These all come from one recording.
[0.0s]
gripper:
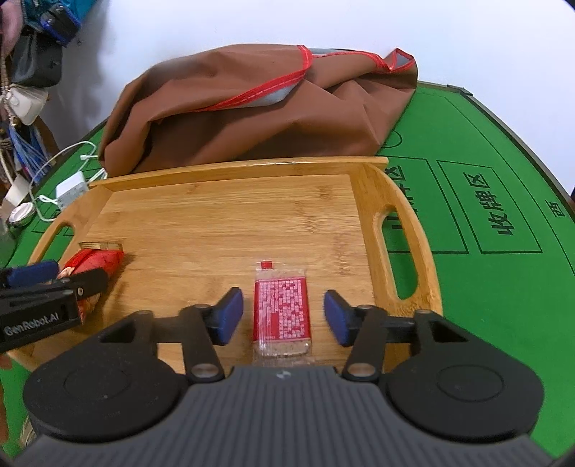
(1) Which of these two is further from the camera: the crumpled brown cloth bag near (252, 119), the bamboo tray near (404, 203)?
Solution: the crumpled brown cloth bag
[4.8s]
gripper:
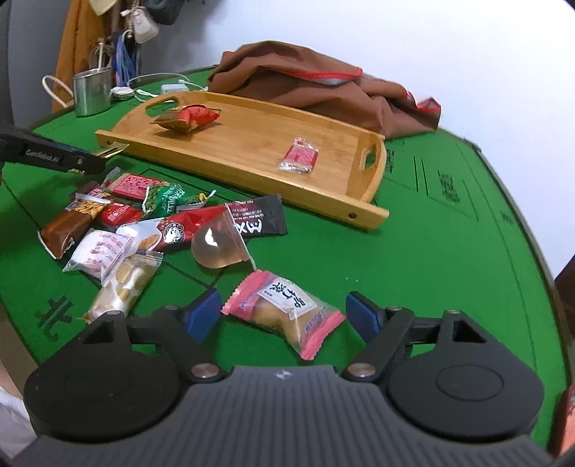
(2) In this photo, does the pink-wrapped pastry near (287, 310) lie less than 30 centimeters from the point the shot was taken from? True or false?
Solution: true
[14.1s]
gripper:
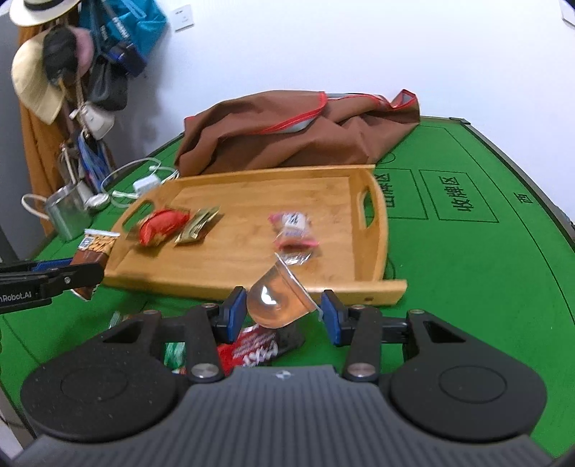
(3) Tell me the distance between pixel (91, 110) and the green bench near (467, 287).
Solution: around 96.2 centimeters
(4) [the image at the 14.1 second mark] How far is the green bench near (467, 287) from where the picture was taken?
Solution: around 21.6 centimeters
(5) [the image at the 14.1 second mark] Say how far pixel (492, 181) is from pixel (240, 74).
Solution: around 80.5 centimeters
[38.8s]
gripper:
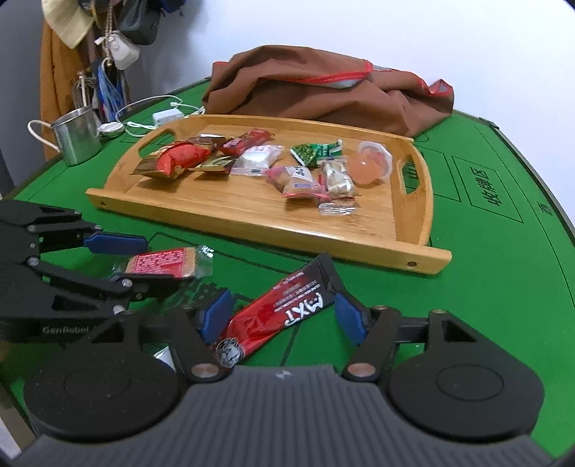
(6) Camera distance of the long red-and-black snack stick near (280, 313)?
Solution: around 17.3 centimeters
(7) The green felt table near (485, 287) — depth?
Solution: around 19.3 centimeters
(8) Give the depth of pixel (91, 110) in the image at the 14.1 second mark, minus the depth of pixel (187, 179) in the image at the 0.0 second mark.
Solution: 31.7 centimeters
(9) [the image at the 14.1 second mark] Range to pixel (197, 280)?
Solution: around 24.5 centimeters
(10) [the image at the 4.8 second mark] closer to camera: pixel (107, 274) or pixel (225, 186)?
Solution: pixel (107, 274)
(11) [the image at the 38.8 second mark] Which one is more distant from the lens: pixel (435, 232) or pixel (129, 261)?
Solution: pixel (435, 232)
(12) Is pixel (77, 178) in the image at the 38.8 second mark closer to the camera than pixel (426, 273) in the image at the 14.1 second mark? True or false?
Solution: false
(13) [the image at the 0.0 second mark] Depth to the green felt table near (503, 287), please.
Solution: around 17.2 centimeters
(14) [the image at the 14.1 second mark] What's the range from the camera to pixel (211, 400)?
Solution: around 4.5 centimeters
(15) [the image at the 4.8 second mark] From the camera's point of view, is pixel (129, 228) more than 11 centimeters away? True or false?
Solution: true
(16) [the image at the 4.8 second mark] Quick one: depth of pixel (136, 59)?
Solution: around 72.0 centimeters
